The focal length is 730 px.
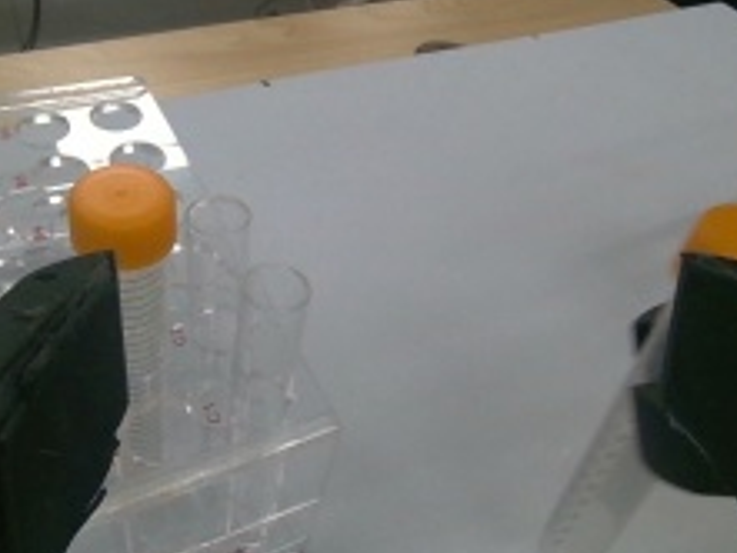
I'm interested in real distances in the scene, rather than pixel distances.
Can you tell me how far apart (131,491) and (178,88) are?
0.316 meters

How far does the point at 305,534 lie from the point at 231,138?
0.697ft

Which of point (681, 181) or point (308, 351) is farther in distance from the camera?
point (681, 181)

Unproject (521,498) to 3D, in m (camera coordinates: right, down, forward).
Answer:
(0.051, 0.075, 0.248)

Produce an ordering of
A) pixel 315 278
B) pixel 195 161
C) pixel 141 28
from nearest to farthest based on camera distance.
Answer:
pixel 315 278 → pixel 195 161 → pixel 141 28

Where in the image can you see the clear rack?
[188,524]

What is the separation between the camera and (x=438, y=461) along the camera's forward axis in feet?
0.824

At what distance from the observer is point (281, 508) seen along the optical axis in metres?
0.188

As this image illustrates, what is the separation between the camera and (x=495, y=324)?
30.1 centimetres

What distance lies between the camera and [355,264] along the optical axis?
31.1 centimetres

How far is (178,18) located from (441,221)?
166.1 cm

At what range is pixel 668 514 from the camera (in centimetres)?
25.4

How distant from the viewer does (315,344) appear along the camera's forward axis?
0.277 m

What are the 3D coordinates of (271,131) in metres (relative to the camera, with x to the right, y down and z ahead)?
(-0.050, -0.074, 0.367)

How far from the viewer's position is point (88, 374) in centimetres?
8.4

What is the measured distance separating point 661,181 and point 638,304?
10.3cm

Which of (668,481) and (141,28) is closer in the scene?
(668,481)

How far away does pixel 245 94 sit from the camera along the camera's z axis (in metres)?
0.385
